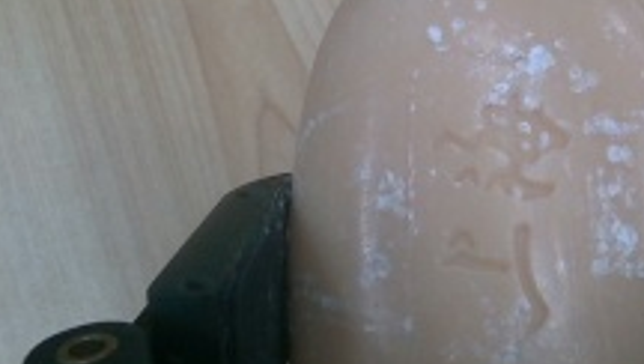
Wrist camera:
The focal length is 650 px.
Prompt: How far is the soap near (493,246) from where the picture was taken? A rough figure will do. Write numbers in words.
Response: seven centimetres

